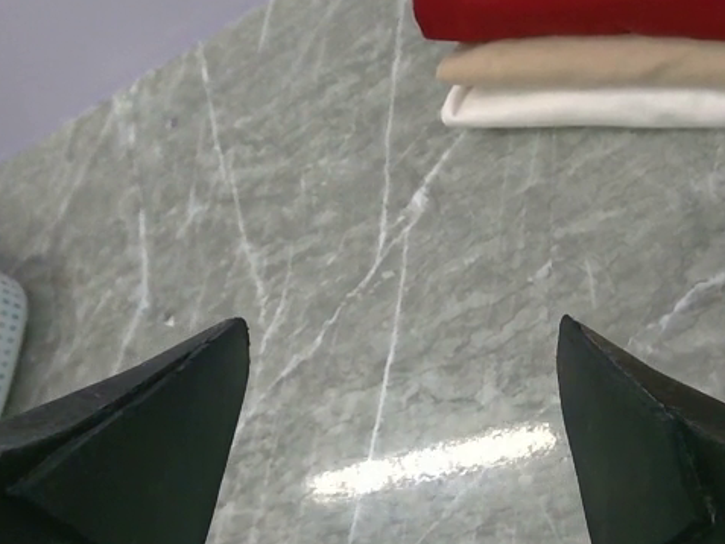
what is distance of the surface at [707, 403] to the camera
~8.8 cm.
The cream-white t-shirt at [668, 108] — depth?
~30.8 cm.
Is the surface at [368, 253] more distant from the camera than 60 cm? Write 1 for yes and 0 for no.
0
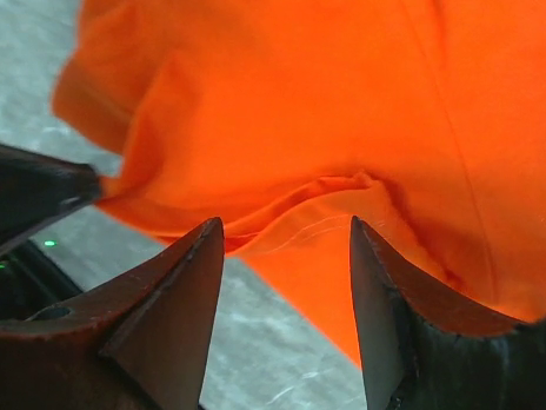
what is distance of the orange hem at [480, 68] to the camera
~14.7 cm.
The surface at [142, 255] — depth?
~30.3 cm.
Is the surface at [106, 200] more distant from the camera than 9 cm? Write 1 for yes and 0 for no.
1
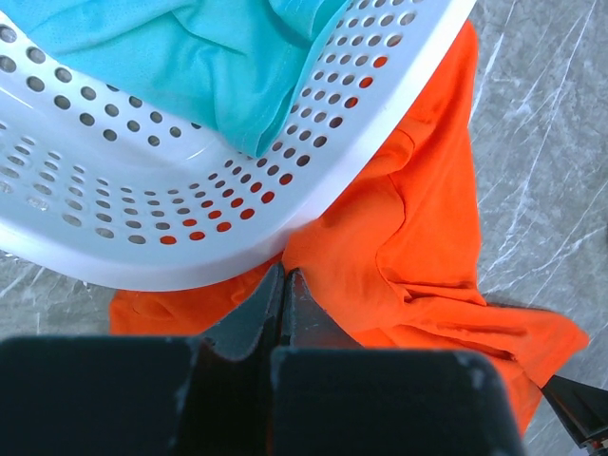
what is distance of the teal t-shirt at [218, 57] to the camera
~18.8 cm.
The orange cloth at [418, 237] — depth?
~30.1 cm.
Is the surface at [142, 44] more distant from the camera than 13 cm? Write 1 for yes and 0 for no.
1
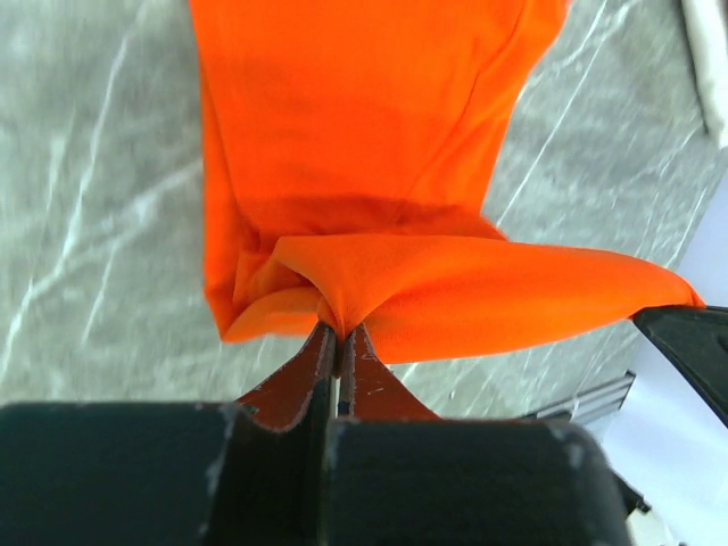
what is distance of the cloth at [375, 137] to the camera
~26.4 cm.
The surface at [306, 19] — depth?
~21.6 cm.
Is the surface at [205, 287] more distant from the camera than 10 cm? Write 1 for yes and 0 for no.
1
